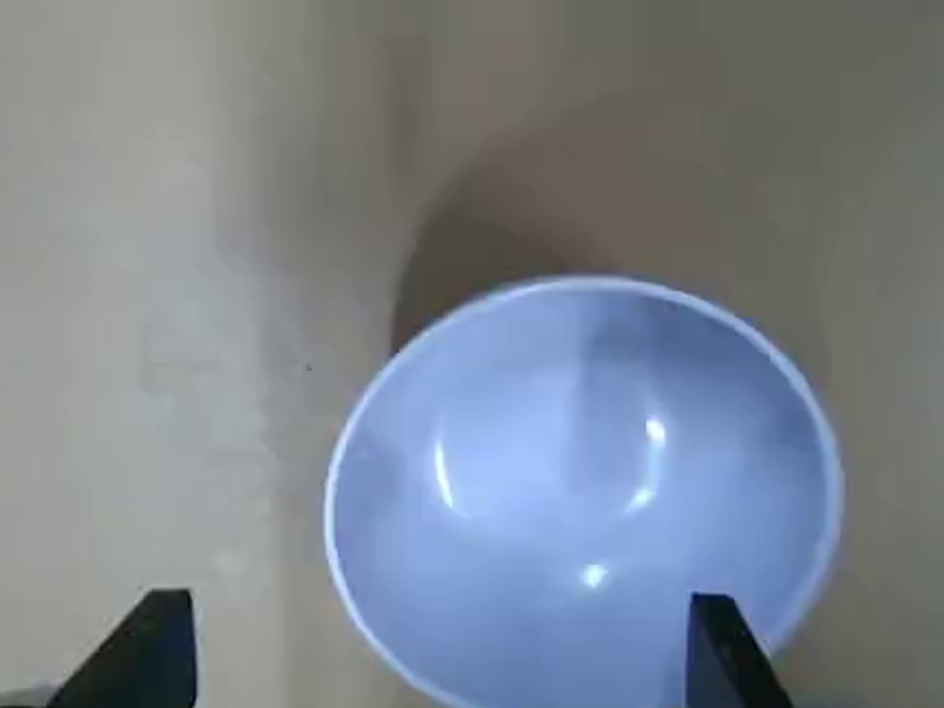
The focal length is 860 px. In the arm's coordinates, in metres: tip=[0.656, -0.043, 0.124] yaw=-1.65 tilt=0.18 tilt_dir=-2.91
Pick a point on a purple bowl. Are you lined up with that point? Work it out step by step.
Purple bowl: pixel (581, 499)
Going straight down, the gripper lands at: (450, 391)
Offset right in the image ~ 0.042 m
Offset up in the image ~ -0.041 m
Image right, in the arm's axes = (cos(yaw), sin(yaw)) = (cos(-1.65), sin(-1.65)) = (-0.079, -0.997)
Image up, in the arm's axes = (-sin(yaw), cos(yaw)) = (0.997, -0.079)
Move = offset right * image right + offset up * image up = 0.042 * (-0.079, -0.997) + (-0.041) * (0.997, -0.079) = (-0.044, -0.039) m
Goal = tip + move = (0.656, -0.043) + (-0.044, -0.039) = (0.612, -0.082) m
Length of the move = sqrt((-0.044)**2 + (-0.039)**2) = 0.059 m
Lined up (within 0.02 m)? 0.059 >= 0.02, so no
